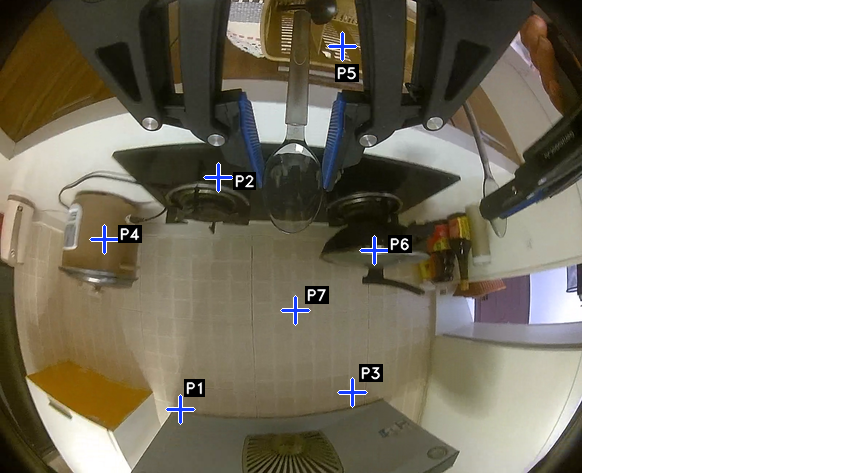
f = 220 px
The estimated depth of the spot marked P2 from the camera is 0.429m.
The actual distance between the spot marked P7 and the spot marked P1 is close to 0.651m.
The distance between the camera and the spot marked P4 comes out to 0.428m.
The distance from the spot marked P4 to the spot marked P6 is 0.646m.
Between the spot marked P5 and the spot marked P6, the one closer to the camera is the spot marked P5.
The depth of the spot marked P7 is 0.780m.
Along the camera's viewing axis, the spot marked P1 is 0.612m out.
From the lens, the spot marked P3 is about 0.733m away.
